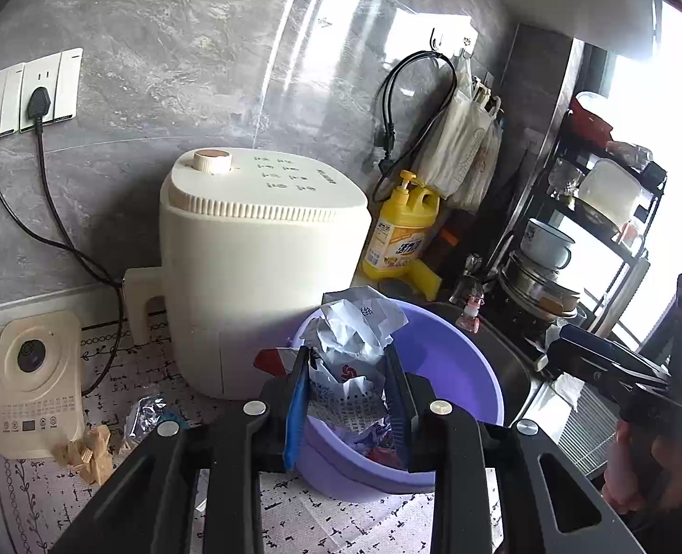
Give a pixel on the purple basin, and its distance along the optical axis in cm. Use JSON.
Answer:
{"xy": [460, 370], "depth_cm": 27.9}

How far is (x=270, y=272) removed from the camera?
0.23 meters

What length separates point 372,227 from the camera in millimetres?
625

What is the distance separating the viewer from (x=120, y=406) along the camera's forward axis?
256 mm

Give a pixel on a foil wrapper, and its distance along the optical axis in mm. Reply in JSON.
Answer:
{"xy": [145, 415], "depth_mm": 228}

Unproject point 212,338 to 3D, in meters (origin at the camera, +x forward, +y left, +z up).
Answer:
(0.247, 0.119, -0.056)

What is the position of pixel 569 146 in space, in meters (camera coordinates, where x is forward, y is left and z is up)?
(0.488, -0.550, 0.320)

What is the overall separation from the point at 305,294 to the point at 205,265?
92 mm

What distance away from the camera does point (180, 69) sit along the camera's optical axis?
0.806 ft

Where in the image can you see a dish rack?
(597, 205)

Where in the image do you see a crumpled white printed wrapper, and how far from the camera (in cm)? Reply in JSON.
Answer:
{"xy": [355, 342], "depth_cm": 11.4}

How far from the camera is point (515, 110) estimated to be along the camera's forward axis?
56.0cm

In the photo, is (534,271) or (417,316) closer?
(417,316)

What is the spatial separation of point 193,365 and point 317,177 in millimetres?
241

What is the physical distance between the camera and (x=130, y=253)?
0.35 metres

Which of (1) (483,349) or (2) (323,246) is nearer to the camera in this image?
(2) (323,246)

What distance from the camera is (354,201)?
0.26 meters

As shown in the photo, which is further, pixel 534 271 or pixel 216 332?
pixel 534 271

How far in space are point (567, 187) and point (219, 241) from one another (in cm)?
70.0

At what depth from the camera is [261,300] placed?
237 millimetres

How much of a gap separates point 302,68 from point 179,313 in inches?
14.06

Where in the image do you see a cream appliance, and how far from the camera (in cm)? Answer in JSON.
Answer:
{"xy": [261, 266], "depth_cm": 21.9}
